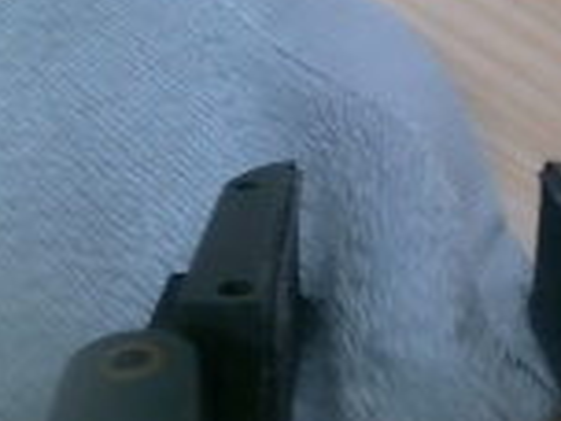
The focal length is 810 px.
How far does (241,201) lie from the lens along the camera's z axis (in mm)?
92

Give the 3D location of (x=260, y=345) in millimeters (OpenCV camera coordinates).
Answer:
(-2, 12, 74)

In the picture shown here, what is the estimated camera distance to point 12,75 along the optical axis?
13.7cm

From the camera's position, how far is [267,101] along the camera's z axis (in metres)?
0.123

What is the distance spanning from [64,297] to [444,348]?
5.0 cm

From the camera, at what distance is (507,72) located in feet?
0.450

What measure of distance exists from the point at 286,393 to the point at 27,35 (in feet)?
0.291

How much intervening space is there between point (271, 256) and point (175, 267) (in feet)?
0.099

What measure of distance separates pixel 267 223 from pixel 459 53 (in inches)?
2.71

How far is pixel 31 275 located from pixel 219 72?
0.141ft

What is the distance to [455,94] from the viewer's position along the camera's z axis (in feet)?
0.433

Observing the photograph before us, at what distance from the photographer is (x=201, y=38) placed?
0.442ft

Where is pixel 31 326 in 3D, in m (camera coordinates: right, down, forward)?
(-0.031, 0.015, 0.106)

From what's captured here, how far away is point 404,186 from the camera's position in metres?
0.106

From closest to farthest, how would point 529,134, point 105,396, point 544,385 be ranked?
point 105,396, point 544,385, point 529,134

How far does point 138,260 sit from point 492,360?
0.048m

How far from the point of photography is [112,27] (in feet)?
0.460

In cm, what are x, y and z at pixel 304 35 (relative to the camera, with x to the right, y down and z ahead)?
(0.4, -2.9, 13.0)

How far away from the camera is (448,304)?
0.313 ft

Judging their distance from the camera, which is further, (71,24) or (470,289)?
(71,24)

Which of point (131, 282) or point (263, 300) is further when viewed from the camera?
point (131, 282)

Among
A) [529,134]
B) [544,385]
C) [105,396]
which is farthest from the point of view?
[529,134]
